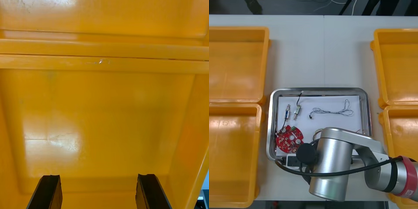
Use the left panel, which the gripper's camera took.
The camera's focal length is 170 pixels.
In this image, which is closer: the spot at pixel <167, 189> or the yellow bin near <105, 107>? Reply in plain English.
In this photo, of the spot at pixel <167, 189> and the yellow bin near <105, 107>, the one closer to the camera is the yellow bin near <105, 107>.
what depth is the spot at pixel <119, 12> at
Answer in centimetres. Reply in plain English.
The camera is separated from the spot at pixel <119, 12> by 22.0cm.
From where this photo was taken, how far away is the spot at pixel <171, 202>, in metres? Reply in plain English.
Looking through the camera, the spot at pixel <171, 202> is about 0.348m away.
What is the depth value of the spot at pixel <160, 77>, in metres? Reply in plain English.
The distance from the camera to the spot at pixel <160, 77> is 0.263m.
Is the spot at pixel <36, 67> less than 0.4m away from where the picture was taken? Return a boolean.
True
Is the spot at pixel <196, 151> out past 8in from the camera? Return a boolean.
True
